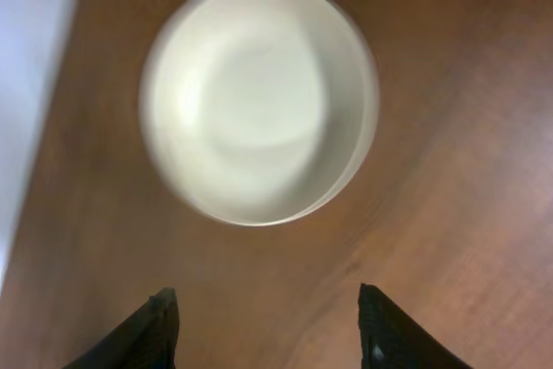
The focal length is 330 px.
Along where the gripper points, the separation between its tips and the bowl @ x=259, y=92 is 0.244 metres.
